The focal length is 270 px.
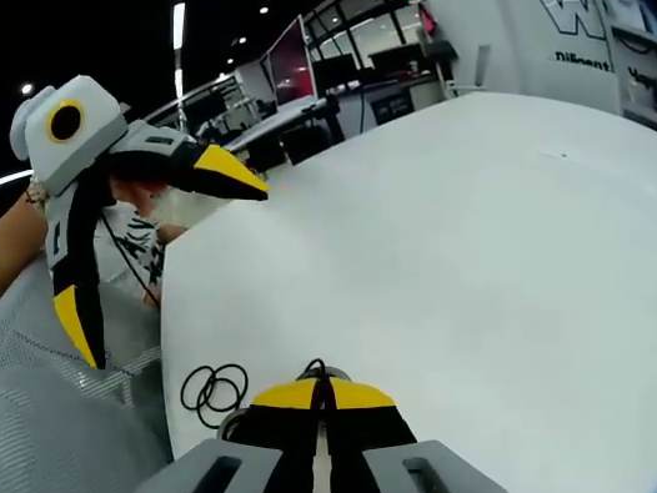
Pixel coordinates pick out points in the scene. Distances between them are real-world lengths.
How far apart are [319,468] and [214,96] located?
3512mm

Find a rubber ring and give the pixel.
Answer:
(317, 370)

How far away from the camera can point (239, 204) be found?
497mm

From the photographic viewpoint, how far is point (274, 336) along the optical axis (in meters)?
0.204

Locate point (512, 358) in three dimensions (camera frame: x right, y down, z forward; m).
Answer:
(0.112, 0.068, 0.121)

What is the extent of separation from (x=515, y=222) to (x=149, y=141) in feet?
1.020

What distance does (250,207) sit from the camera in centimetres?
45.5

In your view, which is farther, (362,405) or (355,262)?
(355,262)

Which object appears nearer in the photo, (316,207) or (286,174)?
(316,207)

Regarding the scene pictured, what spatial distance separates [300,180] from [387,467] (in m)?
0.468

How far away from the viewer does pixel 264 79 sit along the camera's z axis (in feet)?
13.491

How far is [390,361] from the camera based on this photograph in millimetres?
155

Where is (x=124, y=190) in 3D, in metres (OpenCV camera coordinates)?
(-0.167, -0.046, 0.165)

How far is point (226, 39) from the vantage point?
9.558ft

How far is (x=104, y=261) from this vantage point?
43.4cm

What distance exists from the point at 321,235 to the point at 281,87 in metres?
0.647

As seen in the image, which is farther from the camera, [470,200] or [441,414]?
[470,200]

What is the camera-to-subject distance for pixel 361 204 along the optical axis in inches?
12.89
